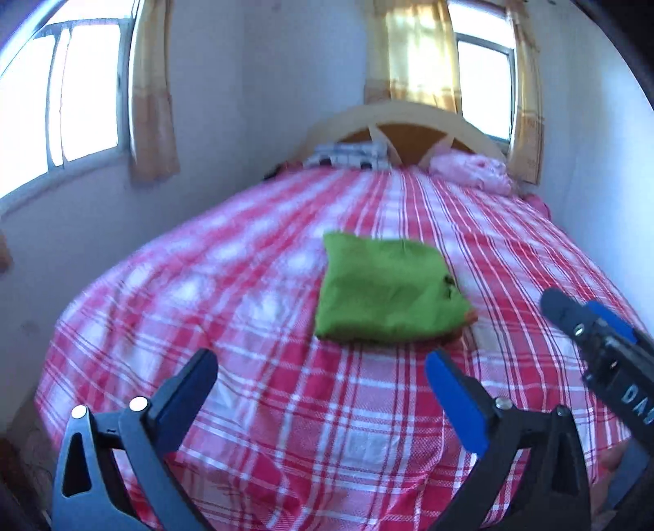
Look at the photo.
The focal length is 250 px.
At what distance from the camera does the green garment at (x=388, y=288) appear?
It's roughly 298 millimetres from the lens.
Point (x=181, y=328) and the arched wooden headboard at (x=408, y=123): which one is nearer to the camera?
Closer: point (x=181, y=328)
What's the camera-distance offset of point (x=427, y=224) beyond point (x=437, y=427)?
Roughly 452 millimetres farther from the camera.
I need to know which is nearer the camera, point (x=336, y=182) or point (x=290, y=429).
It's point (x=290, y=429).
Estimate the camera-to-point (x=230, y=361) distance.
Maybe 270 millimetres.
